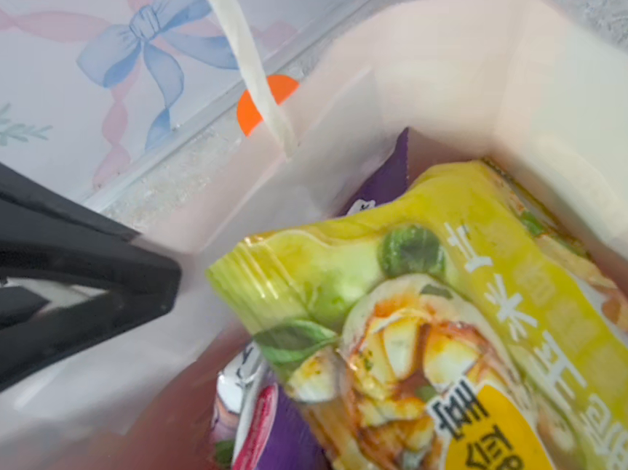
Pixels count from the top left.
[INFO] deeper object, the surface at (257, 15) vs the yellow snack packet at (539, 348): the surface at (257, 15)
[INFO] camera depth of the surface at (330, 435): 10.0 cm
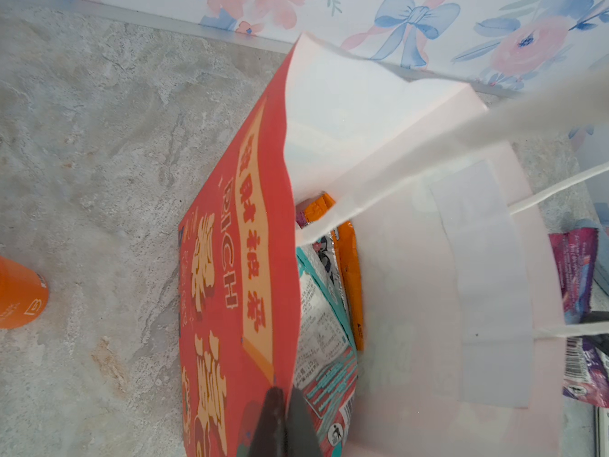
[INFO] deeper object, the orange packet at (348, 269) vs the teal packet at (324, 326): the orange packet
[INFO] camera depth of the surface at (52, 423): 26.1 cm
